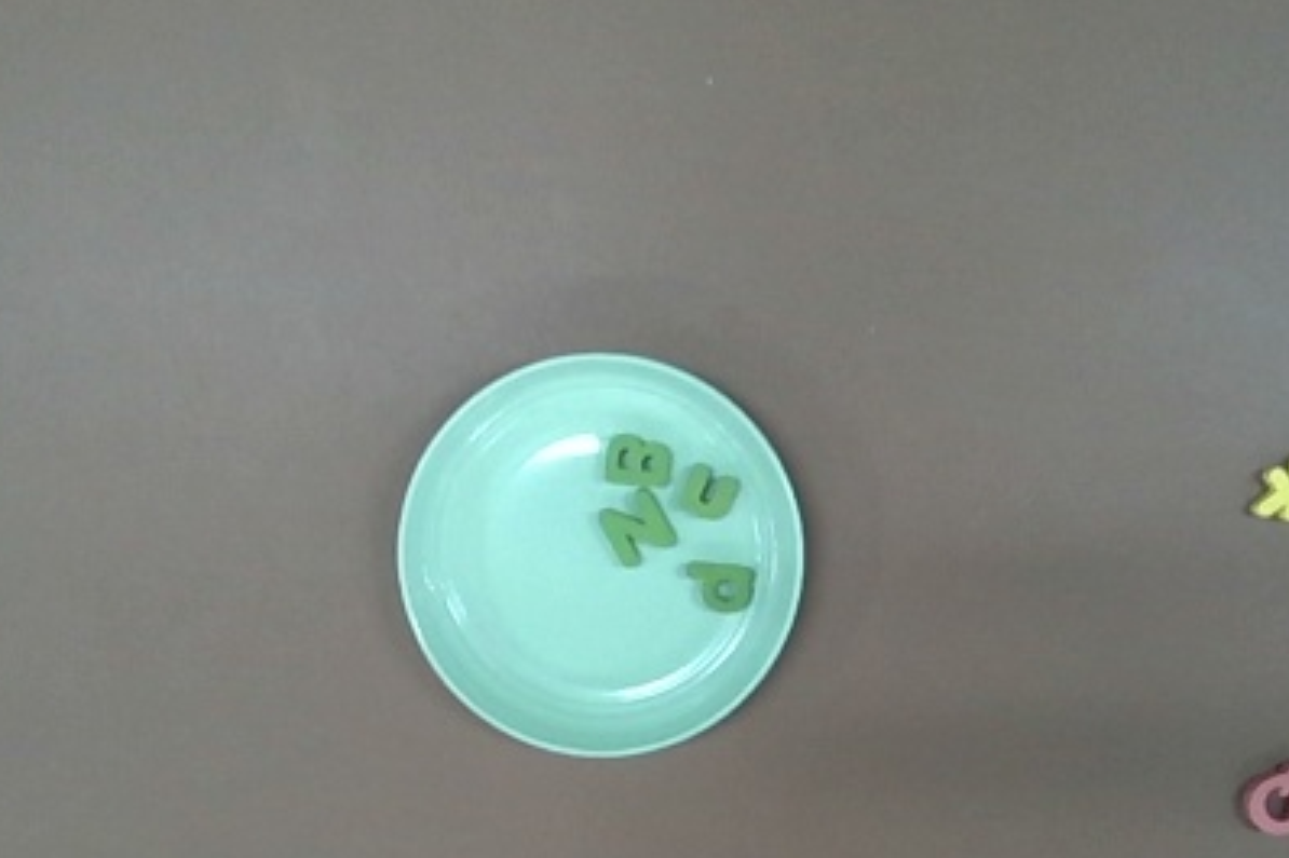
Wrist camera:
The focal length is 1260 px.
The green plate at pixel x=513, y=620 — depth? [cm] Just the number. 64.5
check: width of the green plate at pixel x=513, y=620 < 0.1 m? No
